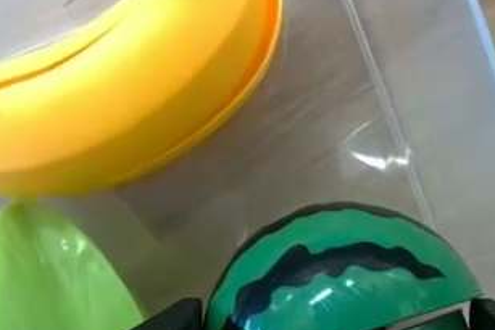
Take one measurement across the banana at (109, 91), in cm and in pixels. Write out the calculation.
Physical span ≈ 3.4 cm
Opposite edges: (79, 26), (147, 173)
Span in pixels = √((147 − 79)² + (173 − 26)²) = 162 px
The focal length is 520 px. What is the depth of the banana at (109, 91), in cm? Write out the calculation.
Distance = focal length × physical span ÷ span in pixels = 520 × 3.4 ÷ 162 = 10.9 cm
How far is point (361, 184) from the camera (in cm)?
14.7
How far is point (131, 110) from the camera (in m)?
0.107
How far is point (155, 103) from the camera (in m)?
0.108
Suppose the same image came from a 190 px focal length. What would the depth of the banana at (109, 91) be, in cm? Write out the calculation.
Distance = focal length × physical span ÷ span in pixels = 190 × 3.4 ÷ 162 = 4.0 cm
